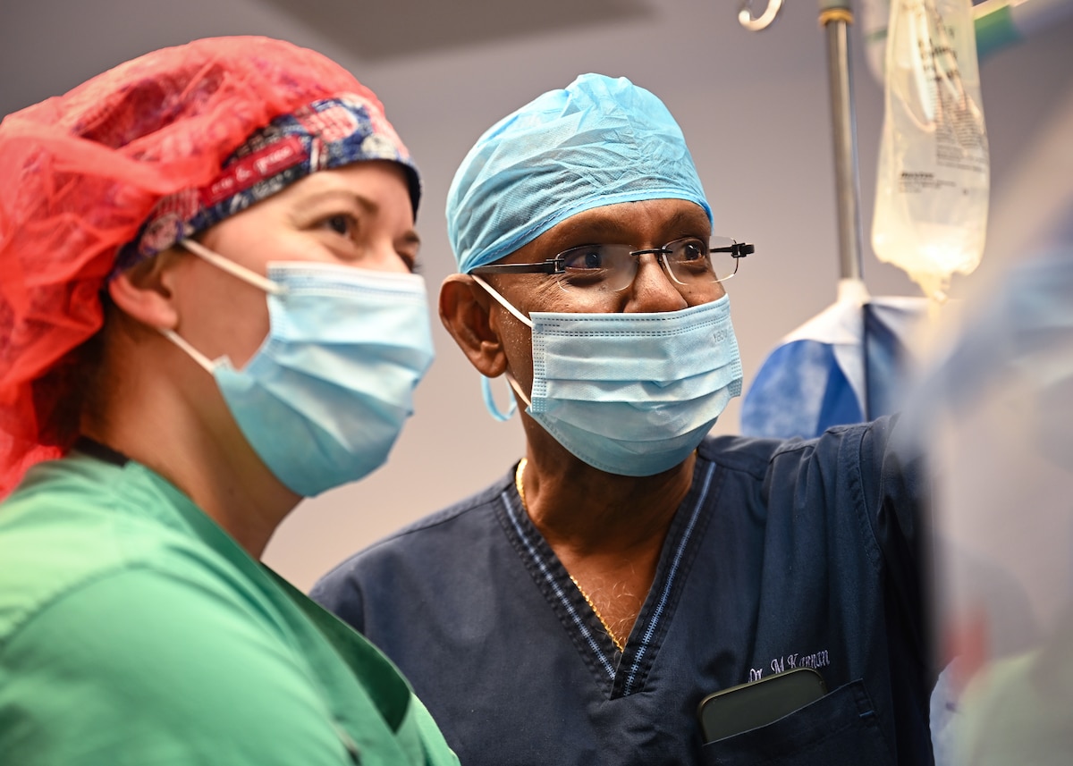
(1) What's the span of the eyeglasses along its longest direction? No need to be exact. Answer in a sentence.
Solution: The overall length of the eyeglasses works out to 179 mm.
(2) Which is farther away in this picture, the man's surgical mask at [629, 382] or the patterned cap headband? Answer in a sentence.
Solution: When the man's surgical mask at [629, 382] and the patterned cap headband are compared by camera distance, the farther is the man's surgical mask.
